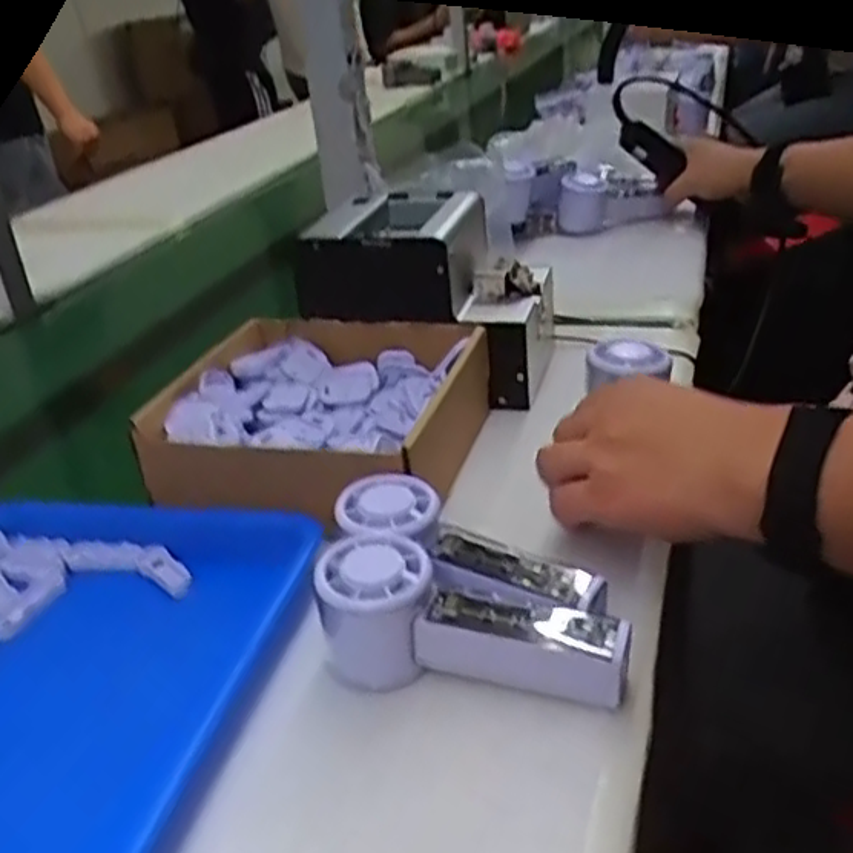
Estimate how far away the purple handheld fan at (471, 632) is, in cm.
43.7
